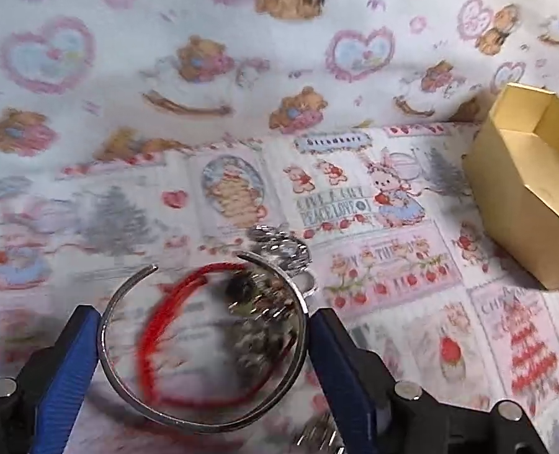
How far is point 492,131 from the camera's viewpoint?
0.570ft

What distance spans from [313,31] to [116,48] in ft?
0.258

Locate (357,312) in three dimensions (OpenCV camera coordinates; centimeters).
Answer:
(3.2, 3.4, 14.8)

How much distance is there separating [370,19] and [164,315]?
14.7 centimetres

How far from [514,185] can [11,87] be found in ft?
0.735

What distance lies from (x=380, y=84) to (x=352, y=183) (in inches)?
2.13

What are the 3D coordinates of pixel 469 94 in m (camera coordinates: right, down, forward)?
(0.126, -0.081, 0.213)

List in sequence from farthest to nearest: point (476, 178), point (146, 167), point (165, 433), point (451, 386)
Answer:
point (476, 178) > point (146, 167) > point (451, 386) > point (165, 433)

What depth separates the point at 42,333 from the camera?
0.117 metres

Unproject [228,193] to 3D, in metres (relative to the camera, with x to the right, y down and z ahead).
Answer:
(-0.023, -0.015, 0.166)

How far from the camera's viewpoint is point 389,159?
19.6cm

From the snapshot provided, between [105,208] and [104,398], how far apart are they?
3.14 inches

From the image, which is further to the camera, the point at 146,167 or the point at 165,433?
the point at 146,167

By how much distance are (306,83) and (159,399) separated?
144 millimetres

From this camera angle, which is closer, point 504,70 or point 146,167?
point 146,167

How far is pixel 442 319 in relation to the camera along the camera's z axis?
0.501ft

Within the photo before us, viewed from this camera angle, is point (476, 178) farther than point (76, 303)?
Yes

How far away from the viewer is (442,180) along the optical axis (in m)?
0.199

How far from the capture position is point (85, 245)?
13.9cm

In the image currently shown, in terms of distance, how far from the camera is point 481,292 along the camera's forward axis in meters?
0.164

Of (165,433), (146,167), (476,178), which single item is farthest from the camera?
(476,178)

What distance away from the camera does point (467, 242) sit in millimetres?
179

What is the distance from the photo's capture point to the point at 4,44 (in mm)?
96
